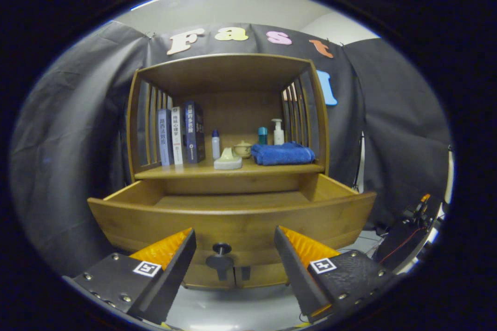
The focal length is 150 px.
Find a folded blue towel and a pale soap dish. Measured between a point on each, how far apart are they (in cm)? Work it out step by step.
Folded blue towel: at (282, 153), depth ≈ 40.9 cm
Pale soap dish: at (228, 161), depth ≈ 38.8 cm
Difference across the image ≈ 15.3 cm
Depth difference = 40.9 − 38.8 = 2.1 cm
Straight-line distance = √(difference across the image² + depth difference²) = √(15.3² + 2.1²) = 15.4 cm
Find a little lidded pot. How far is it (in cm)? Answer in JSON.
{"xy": [242, 149], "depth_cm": 58.9}
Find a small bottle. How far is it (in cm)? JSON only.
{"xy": [215, 144], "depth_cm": 59.9}
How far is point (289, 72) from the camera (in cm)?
39.6
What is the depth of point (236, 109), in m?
0.66
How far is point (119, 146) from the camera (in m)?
0.64
